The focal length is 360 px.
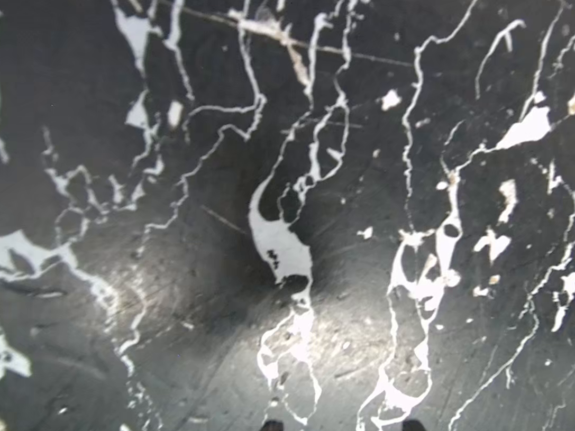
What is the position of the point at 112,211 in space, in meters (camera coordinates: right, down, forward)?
(-0.050, -0.001, 0.115)

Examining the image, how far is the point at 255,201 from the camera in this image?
4.63 inches

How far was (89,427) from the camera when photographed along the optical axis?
0.415 feet

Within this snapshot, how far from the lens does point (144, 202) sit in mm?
115

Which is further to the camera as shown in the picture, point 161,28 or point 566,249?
point 566,249

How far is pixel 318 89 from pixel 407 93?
0.097 feet

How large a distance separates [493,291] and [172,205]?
0.402 ft

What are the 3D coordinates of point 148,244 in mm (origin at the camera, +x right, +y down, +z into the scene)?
(-41, 9, 117)

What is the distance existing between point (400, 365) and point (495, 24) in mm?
121

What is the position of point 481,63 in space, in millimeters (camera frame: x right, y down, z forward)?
(66, -48, 115)

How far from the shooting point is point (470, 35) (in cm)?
11.3

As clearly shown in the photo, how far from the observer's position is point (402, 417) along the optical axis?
13.8 centimetres

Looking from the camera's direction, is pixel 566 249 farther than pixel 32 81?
Yes

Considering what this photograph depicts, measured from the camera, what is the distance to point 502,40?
0.376 feet

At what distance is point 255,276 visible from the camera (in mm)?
122

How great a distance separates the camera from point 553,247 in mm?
131

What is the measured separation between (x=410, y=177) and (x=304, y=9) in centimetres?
5.9

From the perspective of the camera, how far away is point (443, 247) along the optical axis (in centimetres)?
12.6

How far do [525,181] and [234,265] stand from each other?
111mm

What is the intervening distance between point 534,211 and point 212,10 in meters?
0.13
